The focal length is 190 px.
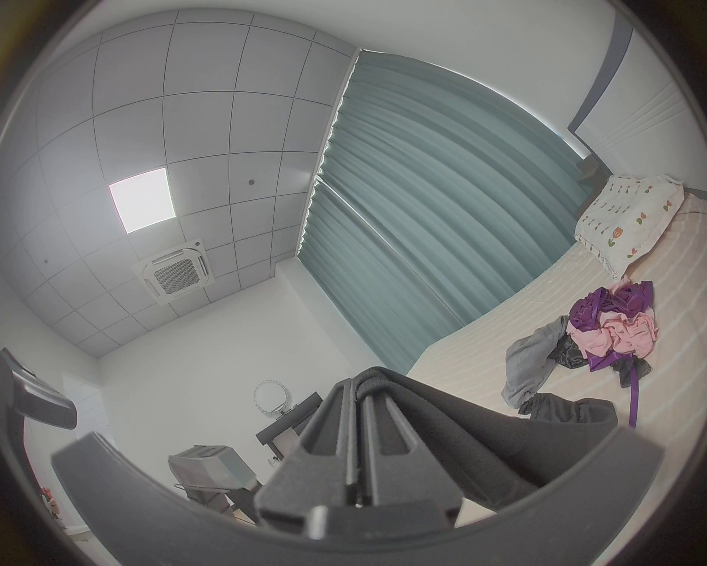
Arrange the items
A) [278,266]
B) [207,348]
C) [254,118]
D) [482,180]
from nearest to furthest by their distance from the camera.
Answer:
[482,180]
[254,118]
[207,348]
[278,266]

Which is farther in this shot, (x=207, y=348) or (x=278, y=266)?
(x=278, y=266)

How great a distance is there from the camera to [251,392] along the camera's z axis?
2.375m

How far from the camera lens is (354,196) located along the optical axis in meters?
2.134

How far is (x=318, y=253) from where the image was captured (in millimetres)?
3095

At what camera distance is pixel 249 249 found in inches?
104.64

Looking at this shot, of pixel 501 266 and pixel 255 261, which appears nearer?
pixel 501 266

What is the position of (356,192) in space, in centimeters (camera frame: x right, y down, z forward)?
(4.7, -105.2, 207.5)

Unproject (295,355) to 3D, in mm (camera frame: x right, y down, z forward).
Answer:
(-926, 1163, 2916)

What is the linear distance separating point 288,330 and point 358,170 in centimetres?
263.4

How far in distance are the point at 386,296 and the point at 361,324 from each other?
825 mm

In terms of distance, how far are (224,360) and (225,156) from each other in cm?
273.6

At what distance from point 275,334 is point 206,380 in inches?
51.95

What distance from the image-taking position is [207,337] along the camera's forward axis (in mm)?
2552

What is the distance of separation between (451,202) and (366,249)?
3.747 feet

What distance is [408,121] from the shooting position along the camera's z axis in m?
1.348

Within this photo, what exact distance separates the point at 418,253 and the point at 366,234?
0.687 meters

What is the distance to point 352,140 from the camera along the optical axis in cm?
182.6

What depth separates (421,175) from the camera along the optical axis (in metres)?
1.516

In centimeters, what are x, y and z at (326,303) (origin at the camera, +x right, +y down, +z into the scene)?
(-45.1, 34.3, 326.6)

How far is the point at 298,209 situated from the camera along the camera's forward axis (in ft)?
8.996

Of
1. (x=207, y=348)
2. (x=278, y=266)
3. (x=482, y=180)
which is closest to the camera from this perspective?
(x=482, y=180)

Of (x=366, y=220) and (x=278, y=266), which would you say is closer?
(x=366, y=220)
